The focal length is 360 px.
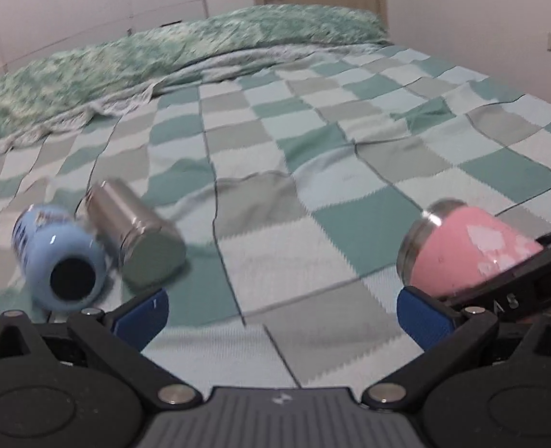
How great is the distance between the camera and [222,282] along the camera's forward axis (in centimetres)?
31.1

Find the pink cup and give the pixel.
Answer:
(467, 250)

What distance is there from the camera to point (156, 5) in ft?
5.61

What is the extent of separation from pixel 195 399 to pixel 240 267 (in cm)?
25.9

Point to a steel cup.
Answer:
(136,226)

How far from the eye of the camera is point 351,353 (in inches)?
9.10

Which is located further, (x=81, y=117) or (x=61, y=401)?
(x=81, y=117)

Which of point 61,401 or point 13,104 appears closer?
point 61,401

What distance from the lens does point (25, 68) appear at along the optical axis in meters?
0.92

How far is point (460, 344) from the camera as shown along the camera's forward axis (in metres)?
0.08

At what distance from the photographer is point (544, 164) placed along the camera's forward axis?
367 millimetres

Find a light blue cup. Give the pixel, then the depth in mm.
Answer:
(54, 255), 270 mm

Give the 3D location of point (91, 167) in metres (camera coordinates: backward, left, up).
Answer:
(-0.555, 0.317, 0.092)

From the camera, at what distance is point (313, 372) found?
8.85 inches

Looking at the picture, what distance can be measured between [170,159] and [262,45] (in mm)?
568

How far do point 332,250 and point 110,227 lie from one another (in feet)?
0.68

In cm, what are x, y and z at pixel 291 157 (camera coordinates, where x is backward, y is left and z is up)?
(-46.8, -2.1, 8.8)

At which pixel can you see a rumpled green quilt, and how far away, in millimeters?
(189, 48), 894 millimeters

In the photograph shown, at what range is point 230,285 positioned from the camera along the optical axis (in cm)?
30.7

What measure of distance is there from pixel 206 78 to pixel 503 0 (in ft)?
5.01

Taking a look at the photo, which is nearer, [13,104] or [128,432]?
[128,432]
